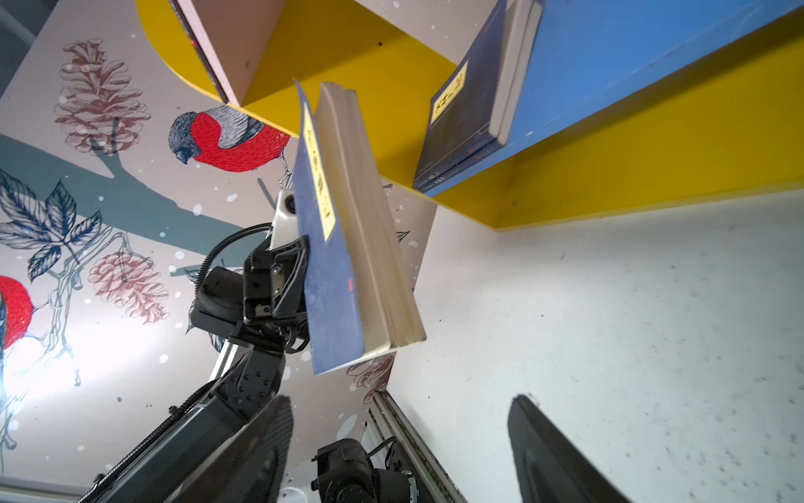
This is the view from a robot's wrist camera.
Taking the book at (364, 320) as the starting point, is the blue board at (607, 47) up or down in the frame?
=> up
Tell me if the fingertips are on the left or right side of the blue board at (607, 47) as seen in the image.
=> left
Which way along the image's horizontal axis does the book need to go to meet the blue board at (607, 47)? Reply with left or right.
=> right
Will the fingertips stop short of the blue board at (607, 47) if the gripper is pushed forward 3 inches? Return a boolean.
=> true
